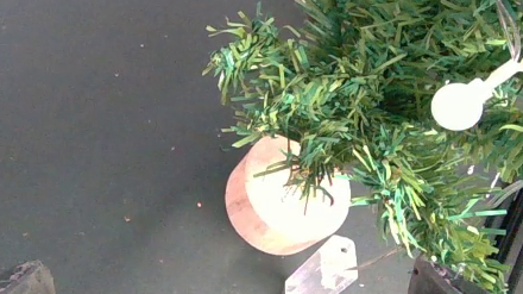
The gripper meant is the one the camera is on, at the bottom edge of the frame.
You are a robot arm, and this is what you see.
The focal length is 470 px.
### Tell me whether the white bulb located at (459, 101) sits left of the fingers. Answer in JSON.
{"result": false}

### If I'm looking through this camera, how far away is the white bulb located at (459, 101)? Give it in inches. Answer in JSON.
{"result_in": 5.9}

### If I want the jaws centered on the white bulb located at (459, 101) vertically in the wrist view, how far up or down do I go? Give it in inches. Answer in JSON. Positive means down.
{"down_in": -0.5}

